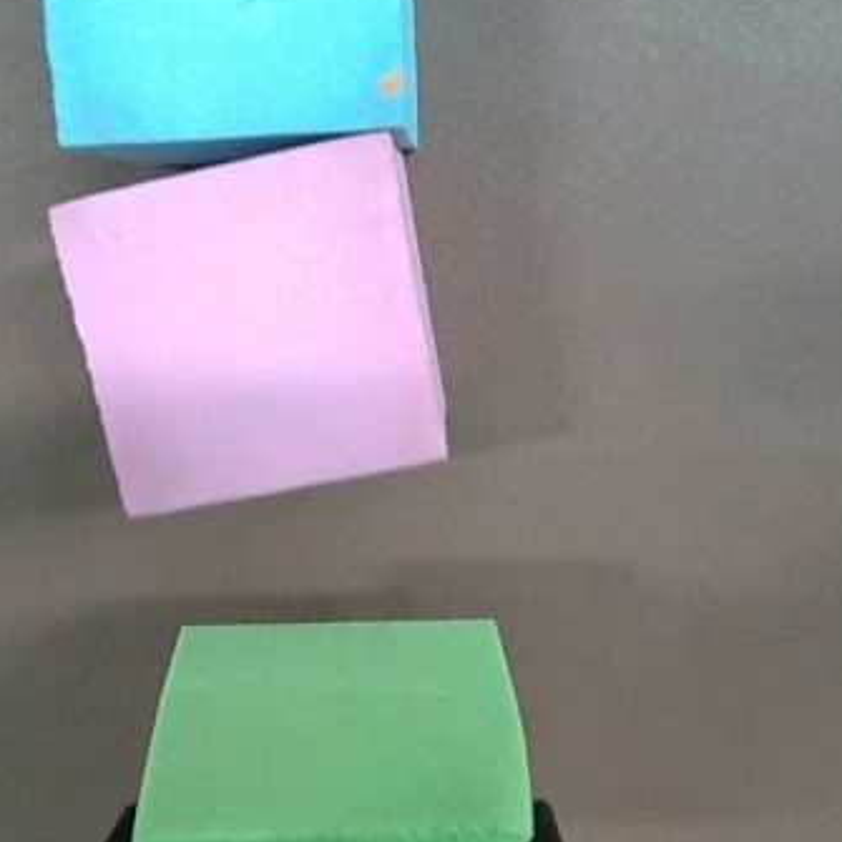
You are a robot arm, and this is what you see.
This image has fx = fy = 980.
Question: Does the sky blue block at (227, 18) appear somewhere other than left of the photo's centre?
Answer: No.

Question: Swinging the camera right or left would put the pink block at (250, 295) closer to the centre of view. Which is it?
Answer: Left.

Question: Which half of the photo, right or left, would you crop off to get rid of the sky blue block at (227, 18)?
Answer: Left.

